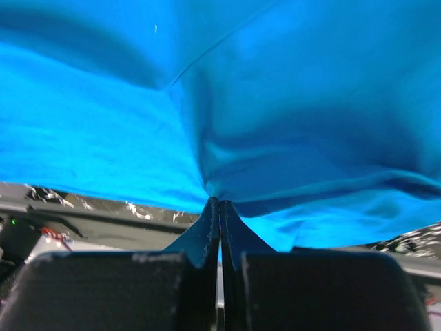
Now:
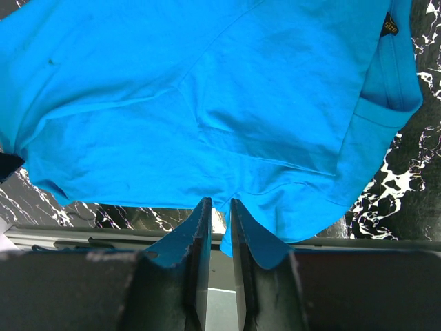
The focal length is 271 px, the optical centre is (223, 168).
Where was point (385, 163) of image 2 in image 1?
out of view
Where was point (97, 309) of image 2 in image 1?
on the gripper
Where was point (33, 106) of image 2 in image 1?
out of view
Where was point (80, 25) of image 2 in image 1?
out of view
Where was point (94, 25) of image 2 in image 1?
out of view
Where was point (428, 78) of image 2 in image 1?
out of view
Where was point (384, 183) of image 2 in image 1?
out of view
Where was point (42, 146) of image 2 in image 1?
out of view
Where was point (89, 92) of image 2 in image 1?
out of view
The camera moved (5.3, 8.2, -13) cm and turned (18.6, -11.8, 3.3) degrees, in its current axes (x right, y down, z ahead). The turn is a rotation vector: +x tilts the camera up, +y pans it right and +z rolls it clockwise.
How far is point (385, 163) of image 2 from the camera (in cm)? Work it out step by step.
In image 1: out of view, so can't triangulate
Depth by eye ≈ 27.8 cm
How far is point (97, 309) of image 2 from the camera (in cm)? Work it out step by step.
In image 1: it moves with the camera, so can't triangulate
Depth by eye ≈ 3.0 cm
